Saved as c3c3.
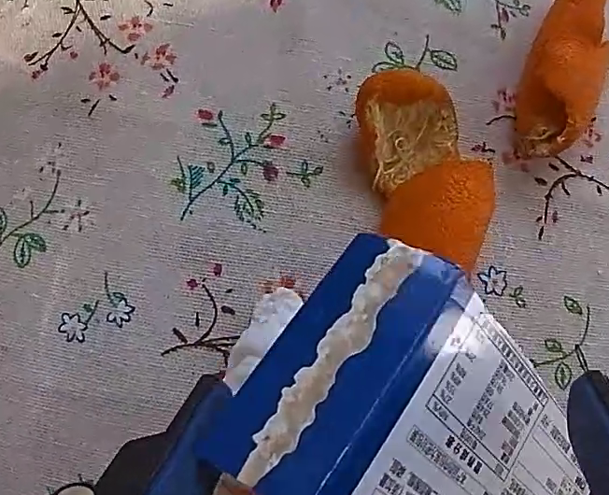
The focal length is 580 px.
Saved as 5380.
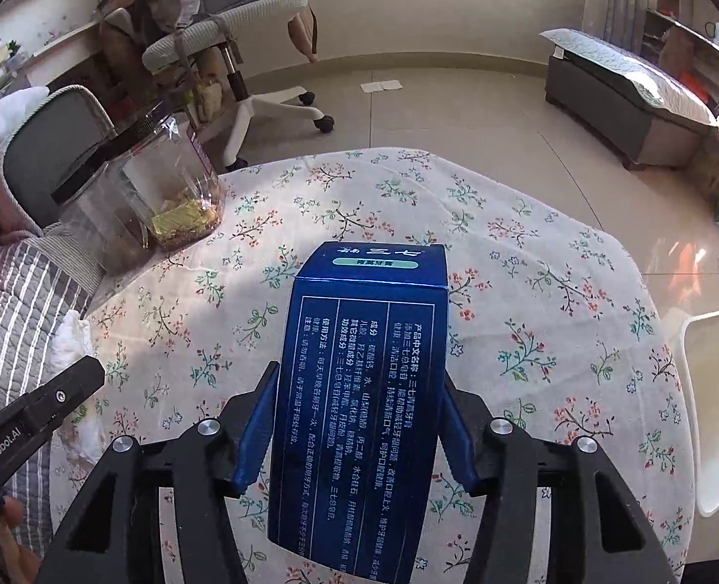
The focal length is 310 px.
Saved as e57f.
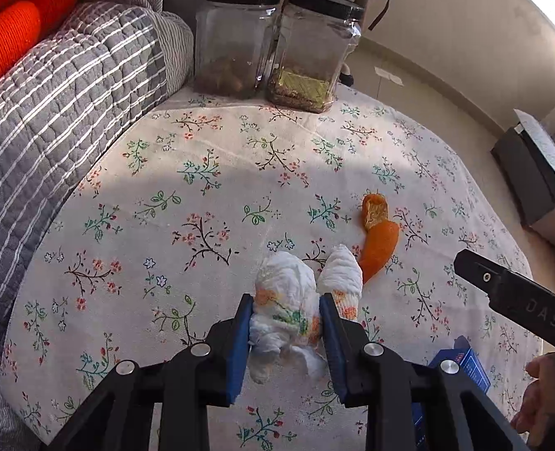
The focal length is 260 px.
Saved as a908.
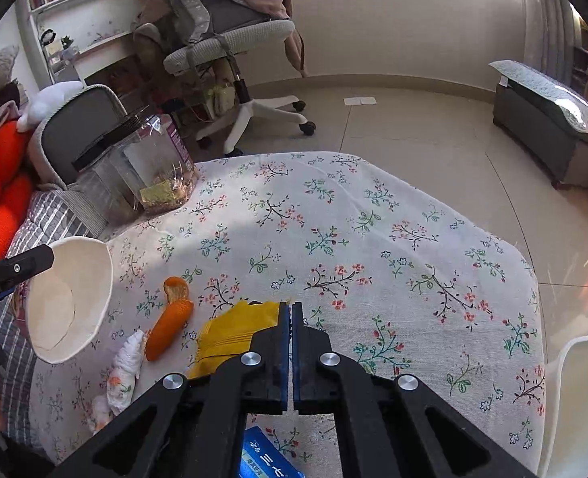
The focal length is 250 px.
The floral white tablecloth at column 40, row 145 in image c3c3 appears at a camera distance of 16.6 centimetres.
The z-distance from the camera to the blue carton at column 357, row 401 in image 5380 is 9.7 centimetres.
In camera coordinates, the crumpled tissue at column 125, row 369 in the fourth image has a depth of 17.0 centimetres.
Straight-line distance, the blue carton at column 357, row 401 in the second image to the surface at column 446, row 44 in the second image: 172.2 centimetres.
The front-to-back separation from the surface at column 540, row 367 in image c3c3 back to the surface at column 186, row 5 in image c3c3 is 2.5 centimetres.
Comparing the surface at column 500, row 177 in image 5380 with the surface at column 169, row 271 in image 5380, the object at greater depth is the surface at column 500, row 177 in image 5380.
